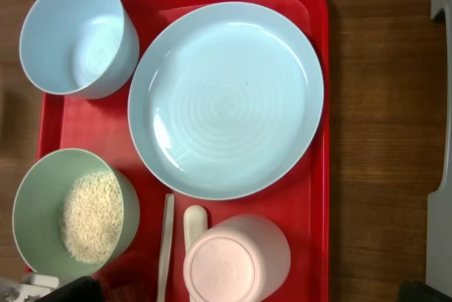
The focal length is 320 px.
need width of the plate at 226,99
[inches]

7.3in

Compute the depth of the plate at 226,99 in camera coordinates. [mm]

309mm

